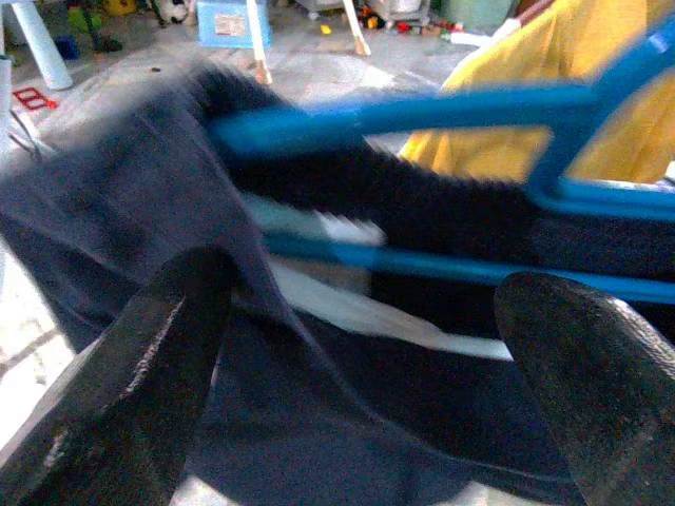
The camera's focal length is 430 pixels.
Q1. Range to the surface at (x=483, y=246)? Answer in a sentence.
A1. The estimated depth of the surface at (x=483, y=246) from the camera is 0.118 meters.

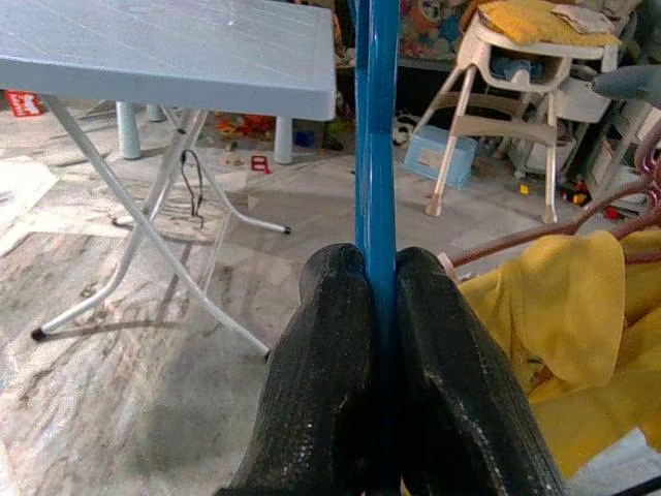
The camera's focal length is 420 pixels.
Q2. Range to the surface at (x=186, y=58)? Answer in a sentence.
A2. The estimated depth of the surface at (x=186, y=58) from the camera is 0.607 meters.

